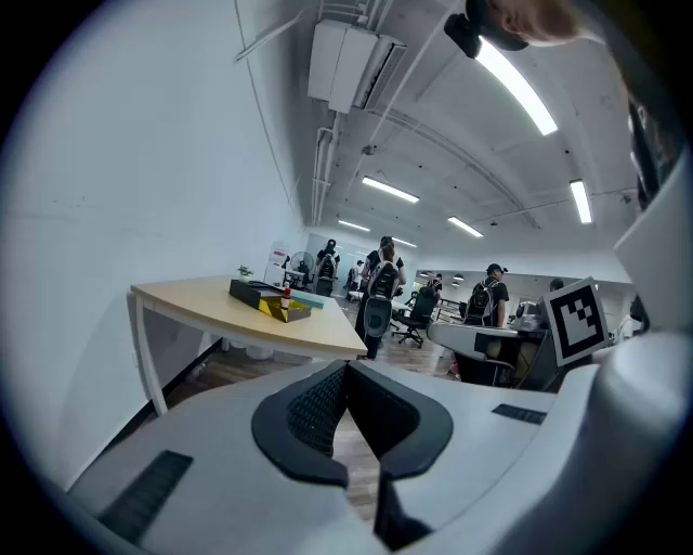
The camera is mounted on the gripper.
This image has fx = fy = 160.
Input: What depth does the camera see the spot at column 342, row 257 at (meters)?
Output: 5.93 m.
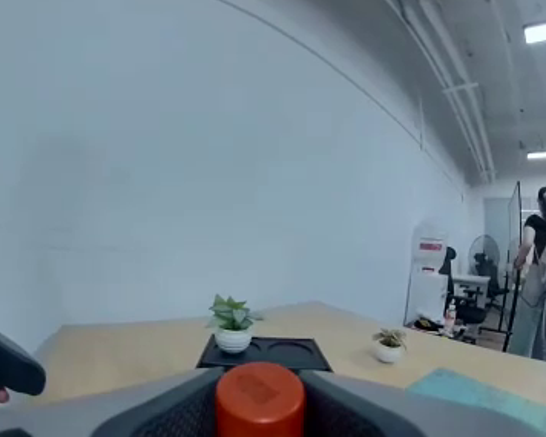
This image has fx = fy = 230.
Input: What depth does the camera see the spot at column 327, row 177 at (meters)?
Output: 1.26 m.
